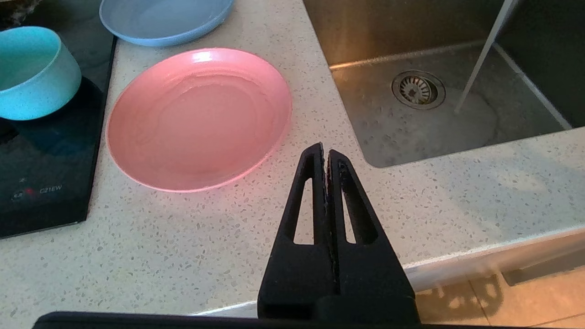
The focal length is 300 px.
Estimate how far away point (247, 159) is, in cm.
31.3
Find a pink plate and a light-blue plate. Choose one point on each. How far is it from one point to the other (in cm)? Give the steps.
Pink plate: at (198, 116), depth ≈ 35.0 cm
Light-blue plate: at (165, 20), depth ≈ 44.2 cm
Offset in the image plane ≈ 17.9 cm
Depth offset = 44.2 - 35.0 = 9.2 cm
Total distance = √(offset in the image plane² + depth offset²) = √(17.9² + 9.2²) = 20.1 cm
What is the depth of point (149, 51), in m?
0.41
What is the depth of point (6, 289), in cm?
26.5
